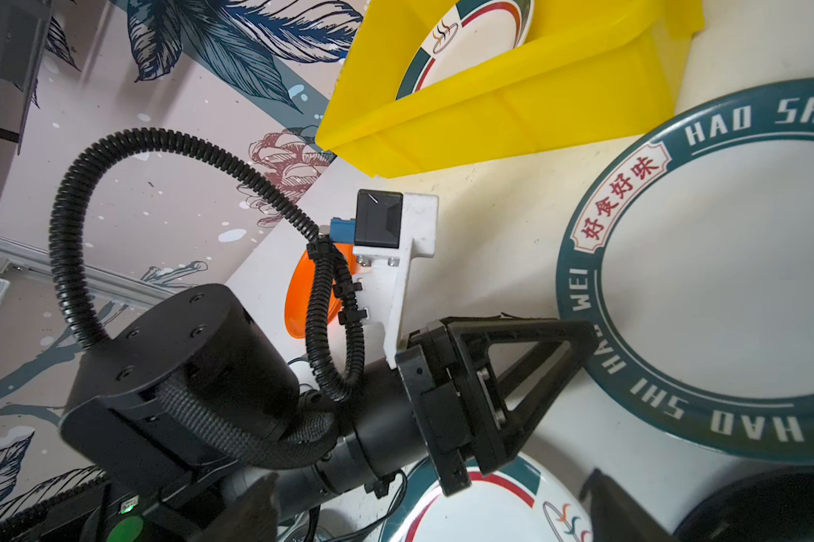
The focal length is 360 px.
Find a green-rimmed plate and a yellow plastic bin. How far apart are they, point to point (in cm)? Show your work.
Green-rimmed plate: at (755, 254), depth ≈ 18.7 cm
Yellow plastic bin: at (584, 86), depth ≈ 23.1 cm
Difference across the image ≈ 12.6 cm
Depth difference = 23.1 - 18.7 = 4.4 cm
Distance = √(difference across the image² + depth difference²) = √(12.6² + 4.4²) = 13.3 cm
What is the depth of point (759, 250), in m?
0.186
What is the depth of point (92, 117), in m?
0.554
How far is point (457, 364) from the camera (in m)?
0.170
